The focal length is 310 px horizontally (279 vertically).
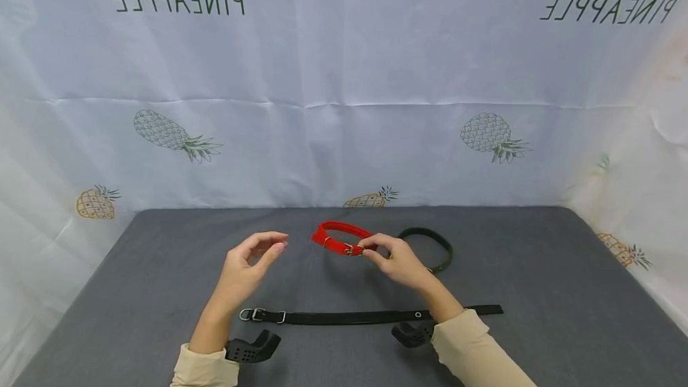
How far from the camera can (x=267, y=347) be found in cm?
38.6

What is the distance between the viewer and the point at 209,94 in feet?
1.77

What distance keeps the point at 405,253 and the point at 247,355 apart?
250mm

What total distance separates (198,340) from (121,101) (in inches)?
18.26

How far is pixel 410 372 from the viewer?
1.484ft

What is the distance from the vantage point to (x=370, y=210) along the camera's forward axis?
0.73 metres

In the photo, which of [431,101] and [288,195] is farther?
[288,195]

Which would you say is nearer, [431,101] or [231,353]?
[231,353]

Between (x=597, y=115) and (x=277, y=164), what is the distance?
60.3 centimetres

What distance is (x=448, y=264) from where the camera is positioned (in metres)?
0.60

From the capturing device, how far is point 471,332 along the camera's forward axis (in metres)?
0.38

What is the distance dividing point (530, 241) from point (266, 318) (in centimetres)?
55.1

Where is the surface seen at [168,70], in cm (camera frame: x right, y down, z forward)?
(-28.5, -22.3, 50.7)

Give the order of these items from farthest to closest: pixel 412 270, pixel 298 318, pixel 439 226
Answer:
pixel 439 226 > pixel 298 318 > pixel 412 270

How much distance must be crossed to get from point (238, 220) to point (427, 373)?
48.6 centimetres

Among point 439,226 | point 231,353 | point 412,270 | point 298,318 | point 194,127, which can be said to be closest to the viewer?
point 231,353

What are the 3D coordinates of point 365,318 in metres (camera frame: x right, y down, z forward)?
(0.036, 0.229, 0.516)

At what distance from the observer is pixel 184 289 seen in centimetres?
55.9

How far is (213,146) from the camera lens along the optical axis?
614mm

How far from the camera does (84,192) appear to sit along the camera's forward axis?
2.243 feet

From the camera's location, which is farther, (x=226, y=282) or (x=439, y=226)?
(x=439, y=226)

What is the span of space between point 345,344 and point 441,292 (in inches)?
7.17

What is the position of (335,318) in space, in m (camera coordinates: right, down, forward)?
(-0.014, 0.229, 0.514)
